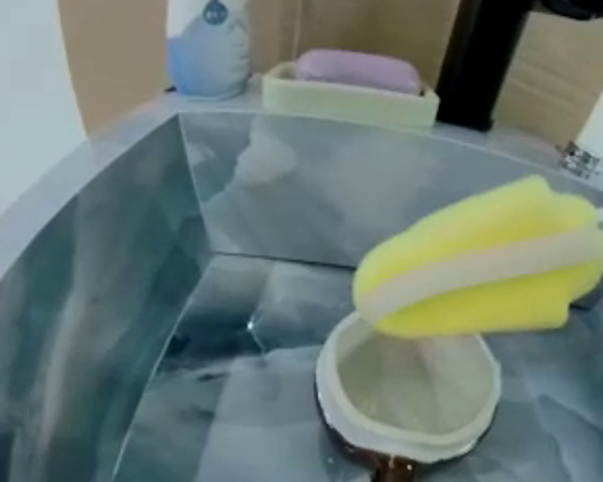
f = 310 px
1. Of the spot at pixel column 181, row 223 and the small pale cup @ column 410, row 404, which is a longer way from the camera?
spot at pixel column 181, row 223
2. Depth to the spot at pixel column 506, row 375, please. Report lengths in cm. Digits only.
19.2
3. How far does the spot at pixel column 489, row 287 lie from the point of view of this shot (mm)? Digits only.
89
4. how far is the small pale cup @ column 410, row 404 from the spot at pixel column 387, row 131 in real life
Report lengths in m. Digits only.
0.176
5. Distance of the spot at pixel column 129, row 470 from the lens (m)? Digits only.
0.161
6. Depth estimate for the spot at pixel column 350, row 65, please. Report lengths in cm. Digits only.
23.1
